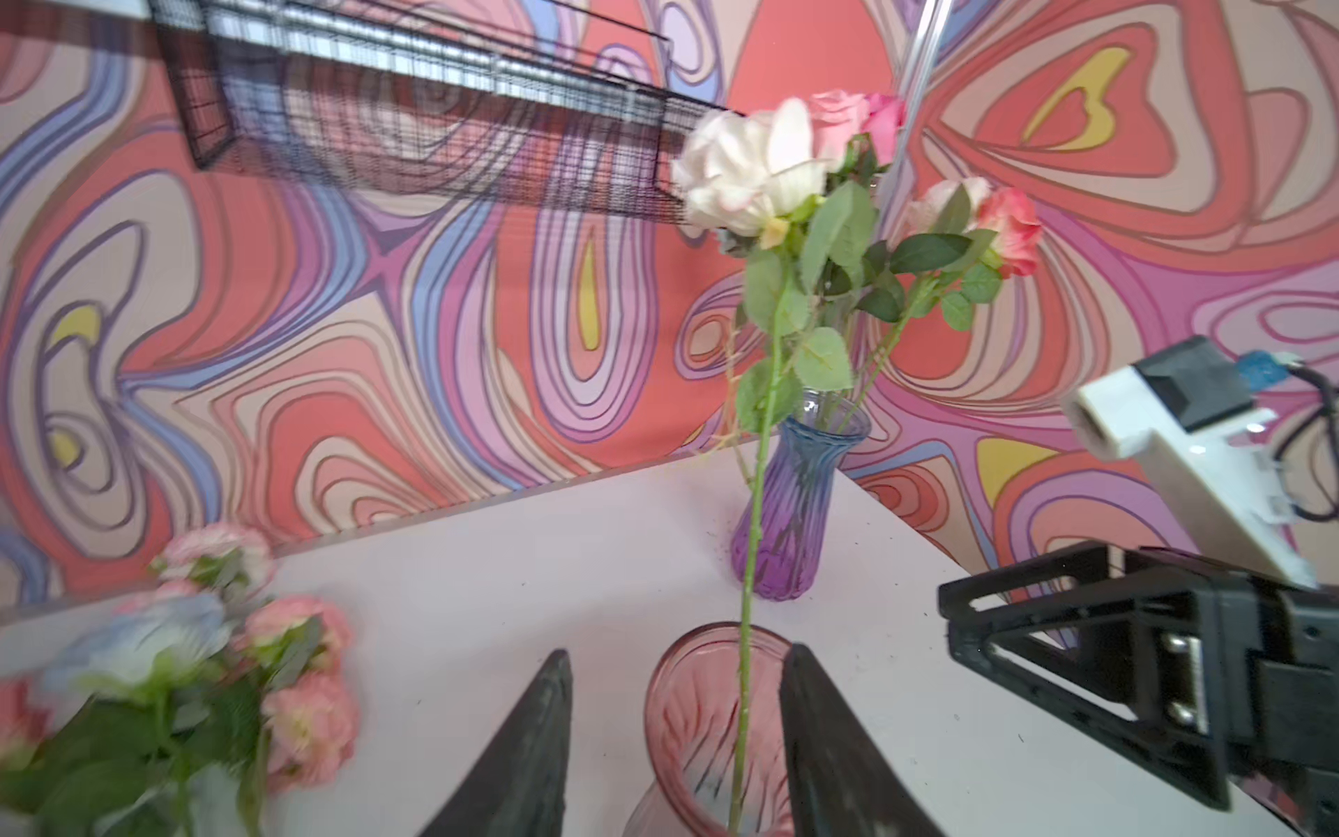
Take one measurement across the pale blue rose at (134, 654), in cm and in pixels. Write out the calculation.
Actual size ≈ 4.9 cm
Edges: (124, 614), (142, 685)
Size in pixels = √((142 − 124)² + (685 − 614)²) = 73 px
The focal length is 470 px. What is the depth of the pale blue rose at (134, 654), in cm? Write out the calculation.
Distance = focal length × actual size / size in pixels = 470 × 4.9 / 73 = 31.5 cm
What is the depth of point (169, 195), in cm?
37.5
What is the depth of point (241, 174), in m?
0.39
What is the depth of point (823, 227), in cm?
25.5
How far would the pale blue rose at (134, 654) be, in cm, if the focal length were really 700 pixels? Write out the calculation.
Distance = focal length × actual size / size in pixels = 700 × 4.9 / 73 = 47.0 cm
